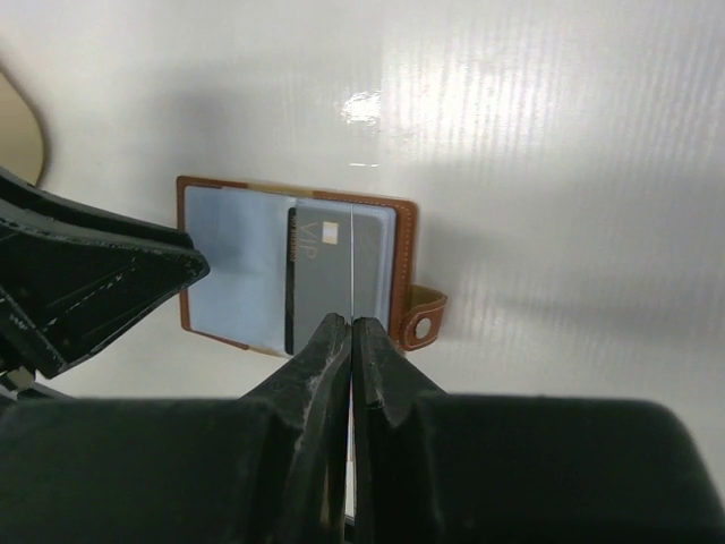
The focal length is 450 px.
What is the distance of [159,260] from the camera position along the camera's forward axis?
22.0 cm

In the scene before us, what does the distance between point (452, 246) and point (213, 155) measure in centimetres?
14.8

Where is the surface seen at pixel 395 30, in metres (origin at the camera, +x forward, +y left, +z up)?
(0.202, -0.014, 0.109)

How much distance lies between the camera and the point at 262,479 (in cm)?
3.6

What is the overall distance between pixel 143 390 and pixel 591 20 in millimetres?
361

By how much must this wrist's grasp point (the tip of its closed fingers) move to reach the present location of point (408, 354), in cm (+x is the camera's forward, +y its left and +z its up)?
(8.9, -2.6, -2.6)

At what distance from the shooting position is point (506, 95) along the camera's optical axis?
0.623 feet

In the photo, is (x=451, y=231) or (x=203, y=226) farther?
(x=203, y=226)

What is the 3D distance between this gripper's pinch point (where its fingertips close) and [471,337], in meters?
0.09

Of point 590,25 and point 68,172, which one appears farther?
point 68,172

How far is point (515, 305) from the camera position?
209 millimetres

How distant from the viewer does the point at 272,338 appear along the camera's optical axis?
0.27 meters

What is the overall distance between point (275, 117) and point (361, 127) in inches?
1.99

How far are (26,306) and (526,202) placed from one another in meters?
0.22

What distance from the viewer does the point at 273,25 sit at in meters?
0.23

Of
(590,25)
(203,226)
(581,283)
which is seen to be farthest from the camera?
(203,226)

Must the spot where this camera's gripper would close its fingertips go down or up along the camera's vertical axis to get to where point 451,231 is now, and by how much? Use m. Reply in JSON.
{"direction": "up", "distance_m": 0.037}

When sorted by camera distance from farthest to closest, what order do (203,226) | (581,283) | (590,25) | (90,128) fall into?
1. (90,128)
2. (203,226)
3. (581,283)
4. (590,25)

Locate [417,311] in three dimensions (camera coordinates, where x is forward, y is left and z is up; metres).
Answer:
(0.205, -0.024, -0.019)

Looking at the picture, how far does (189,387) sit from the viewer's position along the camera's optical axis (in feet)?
1.04

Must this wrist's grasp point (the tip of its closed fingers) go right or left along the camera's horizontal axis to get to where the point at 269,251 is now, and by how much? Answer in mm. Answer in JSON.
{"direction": "left", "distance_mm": 51}

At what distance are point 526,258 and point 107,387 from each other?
339 mm

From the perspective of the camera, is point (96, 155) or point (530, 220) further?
point (96, 155)

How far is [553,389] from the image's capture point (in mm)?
212

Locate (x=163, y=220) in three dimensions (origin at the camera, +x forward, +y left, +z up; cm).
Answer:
(28.7, 13.0, 3.2)

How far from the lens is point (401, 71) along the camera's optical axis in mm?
205

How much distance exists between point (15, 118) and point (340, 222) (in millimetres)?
255
